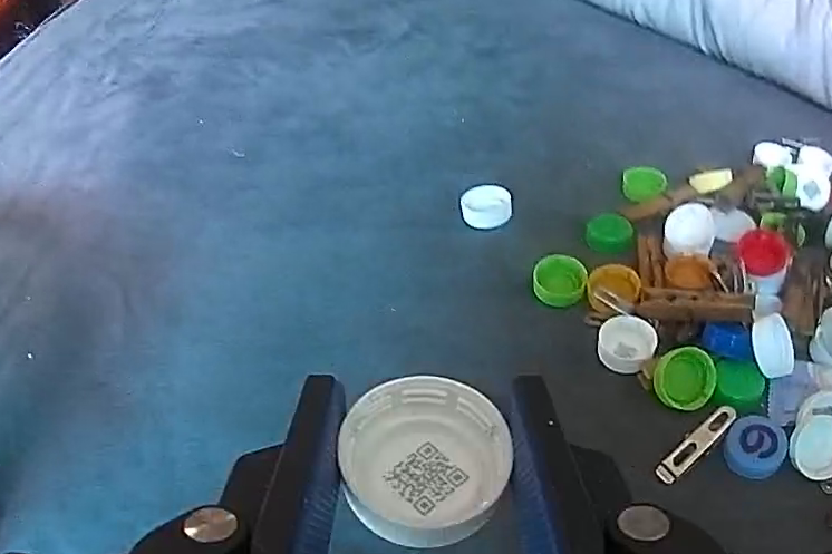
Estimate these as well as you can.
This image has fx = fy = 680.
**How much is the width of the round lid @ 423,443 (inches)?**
1.1 inches.

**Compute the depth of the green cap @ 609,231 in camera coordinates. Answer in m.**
0.415 meters.

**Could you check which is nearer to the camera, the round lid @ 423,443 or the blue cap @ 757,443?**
The round lid.

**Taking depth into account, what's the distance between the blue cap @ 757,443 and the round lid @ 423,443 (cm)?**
24.5 centimeters.

